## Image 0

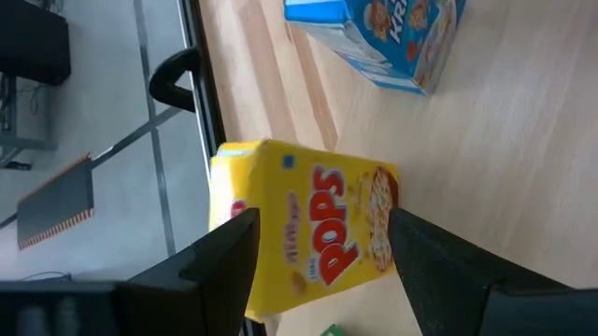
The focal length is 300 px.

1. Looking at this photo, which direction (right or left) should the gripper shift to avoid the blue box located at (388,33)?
Left
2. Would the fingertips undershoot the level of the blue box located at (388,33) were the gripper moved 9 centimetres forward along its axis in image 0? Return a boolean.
False
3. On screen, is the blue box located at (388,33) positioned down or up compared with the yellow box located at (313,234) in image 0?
Up
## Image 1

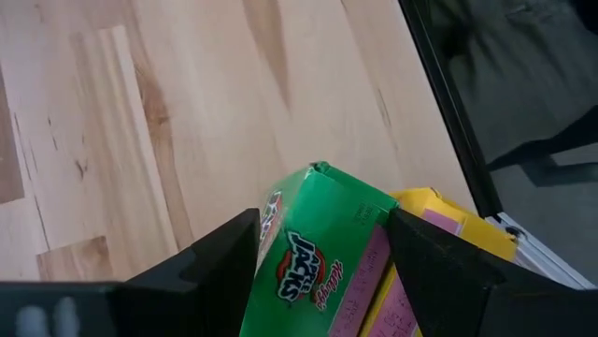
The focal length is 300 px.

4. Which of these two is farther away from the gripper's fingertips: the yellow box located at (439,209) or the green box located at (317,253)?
The yellow box
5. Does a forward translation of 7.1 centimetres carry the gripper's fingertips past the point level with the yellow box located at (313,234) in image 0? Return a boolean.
True
